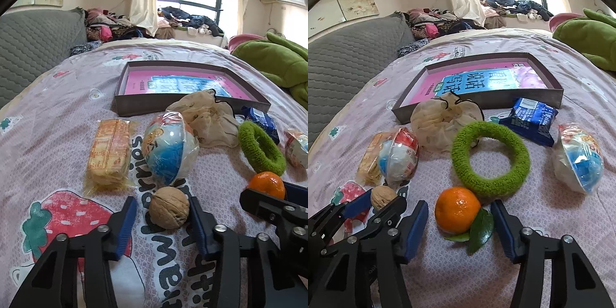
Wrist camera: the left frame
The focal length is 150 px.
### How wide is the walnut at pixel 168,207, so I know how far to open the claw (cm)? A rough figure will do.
3

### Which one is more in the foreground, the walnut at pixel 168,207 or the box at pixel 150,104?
walnut

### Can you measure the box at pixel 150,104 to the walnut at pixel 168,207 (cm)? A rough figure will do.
16

